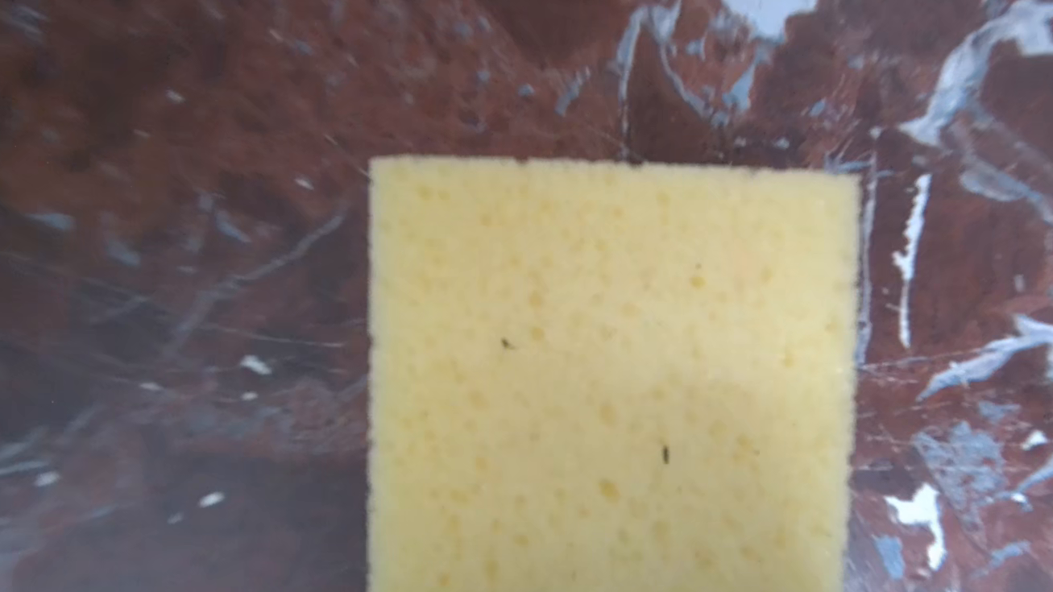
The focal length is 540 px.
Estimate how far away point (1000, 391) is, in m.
0.11
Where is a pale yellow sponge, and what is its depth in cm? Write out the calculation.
Position in the image: (613, 319)
Edge pixels: (370, 494), (846, 498)
Size in pixels = √((846 − 370)² + (498 − 494)²) = 476 px
True size ≈ 6.8 cm
Distance from the camera = focal length × true size ÷ size in pixels = 540 × 6.8 ÷ 476 = 7.7 cm
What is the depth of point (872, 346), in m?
0.11
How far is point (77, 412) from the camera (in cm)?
10.3
